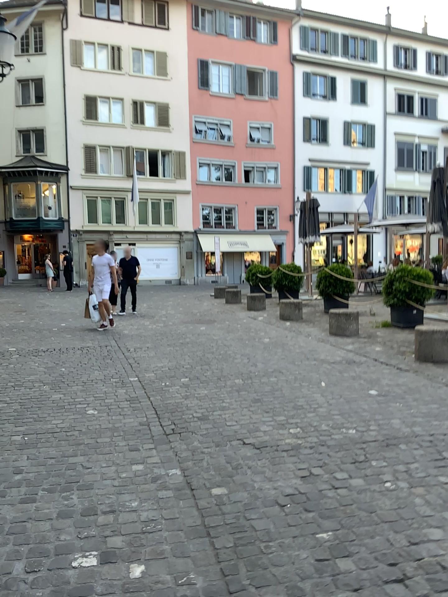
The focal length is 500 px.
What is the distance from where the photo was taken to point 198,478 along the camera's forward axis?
9.94 feet

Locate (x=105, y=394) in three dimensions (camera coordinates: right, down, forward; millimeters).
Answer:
(-1161, 1005, 4879)

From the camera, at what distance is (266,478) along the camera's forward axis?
3002mm

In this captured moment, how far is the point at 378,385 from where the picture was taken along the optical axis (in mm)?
4957

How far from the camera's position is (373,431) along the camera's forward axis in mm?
3727

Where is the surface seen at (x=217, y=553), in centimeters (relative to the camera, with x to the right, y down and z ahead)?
(-3, 120, 228)

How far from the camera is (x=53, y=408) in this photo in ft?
14.5

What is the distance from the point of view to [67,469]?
314 cm

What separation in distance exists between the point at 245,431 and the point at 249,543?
57.8 inches

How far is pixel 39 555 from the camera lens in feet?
7.36

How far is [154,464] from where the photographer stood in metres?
3.24

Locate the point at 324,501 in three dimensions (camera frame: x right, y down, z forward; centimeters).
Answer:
(55, 114, 269)

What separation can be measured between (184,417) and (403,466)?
181 centimetres

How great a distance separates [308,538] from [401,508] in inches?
22.8

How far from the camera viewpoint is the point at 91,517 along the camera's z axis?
2555mm
